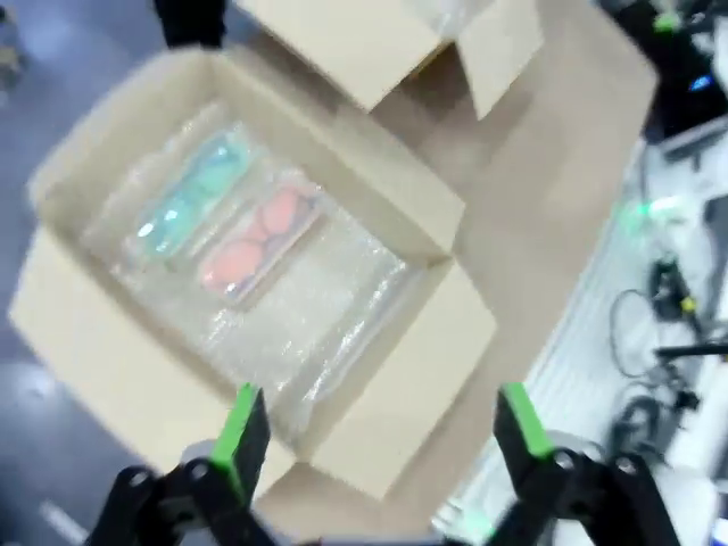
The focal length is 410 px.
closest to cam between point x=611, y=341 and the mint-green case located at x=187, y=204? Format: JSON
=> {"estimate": "mint-green case located at x=187, y=204"}
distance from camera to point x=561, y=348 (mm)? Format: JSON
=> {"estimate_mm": 715}
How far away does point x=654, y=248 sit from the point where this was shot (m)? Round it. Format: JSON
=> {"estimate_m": 0.84}
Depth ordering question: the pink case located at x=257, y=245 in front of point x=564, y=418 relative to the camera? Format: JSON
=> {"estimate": true}
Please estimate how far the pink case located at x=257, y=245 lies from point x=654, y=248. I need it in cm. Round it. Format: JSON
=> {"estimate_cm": 92}
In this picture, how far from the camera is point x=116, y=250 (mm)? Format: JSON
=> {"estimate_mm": 422}
